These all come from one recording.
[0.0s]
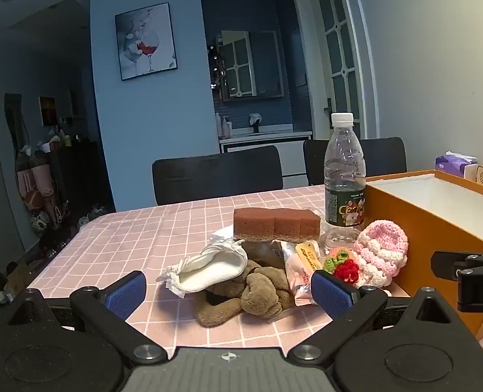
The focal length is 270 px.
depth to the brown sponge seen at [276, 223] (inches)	13.8
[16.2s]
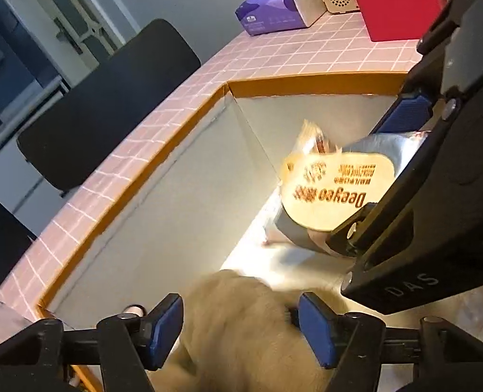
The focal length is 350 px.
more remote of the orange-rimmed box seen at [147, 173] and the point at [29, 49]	point at [29, 49]
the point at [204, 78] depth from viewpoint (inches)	24.6
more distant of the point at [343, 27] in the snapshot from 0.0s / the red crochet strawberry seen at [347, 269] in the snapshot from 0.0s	point at [343, 27] in the snapshot from 0.0s
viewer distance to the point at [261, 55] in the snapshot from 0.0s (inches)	94.7
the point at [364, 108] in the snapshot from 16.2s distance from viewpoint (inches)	8.4
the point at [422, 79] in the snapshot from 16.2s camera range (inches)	5.8
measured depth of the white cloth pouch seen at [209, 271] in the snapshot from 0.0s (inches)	12.2
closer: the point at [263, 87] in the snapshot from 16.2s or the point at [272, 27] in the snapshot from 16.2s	point at [263, 87] in the snapshot from 16.2s
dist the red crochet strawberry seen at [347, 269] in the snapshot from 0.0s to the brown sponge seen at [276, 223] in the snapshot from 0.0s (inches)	4.3
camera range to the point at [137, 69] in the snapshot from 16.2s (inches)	26.8
